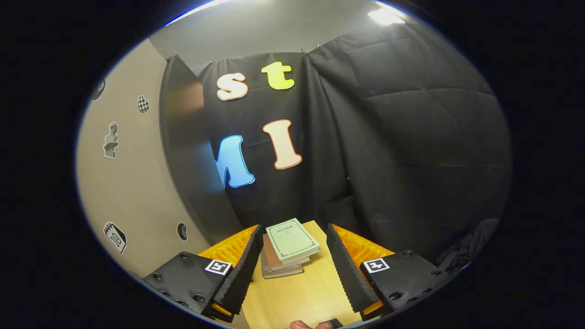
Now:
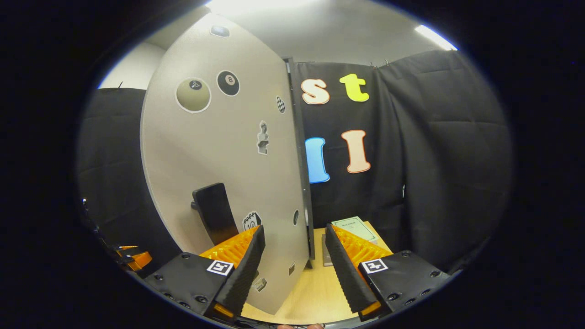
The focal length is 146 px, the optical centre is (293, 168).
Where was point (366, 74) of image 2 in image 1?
[294, 61]
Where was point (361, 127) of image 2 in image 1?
[286, 117]
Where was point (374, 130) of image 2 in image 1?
[302, 117]
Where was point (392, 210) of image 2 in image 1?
[341, 203]
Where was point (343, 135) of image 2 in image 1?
[265, 128]
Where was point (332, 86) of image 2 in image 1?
[252, 78]
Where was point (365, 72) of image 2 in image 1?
[293, 59]
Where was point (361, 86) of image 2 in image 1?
[285, 72]
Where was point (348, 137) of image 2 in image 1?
[270, 129]
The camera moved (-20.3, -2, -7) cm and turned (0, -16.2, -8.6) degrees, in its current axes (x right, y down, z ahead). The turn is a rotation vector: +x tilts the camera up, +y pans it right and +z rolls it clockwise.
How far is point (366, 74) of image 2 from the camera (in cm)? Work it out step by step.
Match in image 1: (294, 61)
Lens distortion: too large to triangulate
Depth ≈ 75.7 cm
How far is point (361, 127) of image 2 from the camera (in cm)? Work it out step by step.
Match in image 1: (286, 117)
Lens distortion: too large to triangulate
Depth ≈ 81.5 cm
